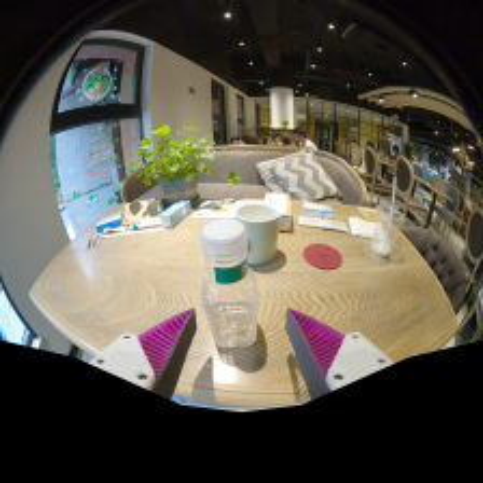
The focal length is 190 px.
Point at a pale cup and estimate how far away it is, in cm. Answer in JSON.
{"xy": [259, 231], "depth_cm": 32.0}
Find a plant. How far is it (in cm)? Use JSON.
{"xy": [171, 158], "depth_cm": 50.8}
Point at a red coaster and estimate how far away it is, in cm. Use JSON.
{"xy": [324, 255], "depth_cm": 38.1}
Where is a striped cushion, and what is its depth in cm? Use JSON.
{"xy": [298, 177], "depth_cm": 119.5}
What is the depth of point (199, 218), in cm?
55.2
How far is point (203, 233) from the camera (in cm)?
15.3
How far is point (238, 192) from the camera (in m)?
1.335
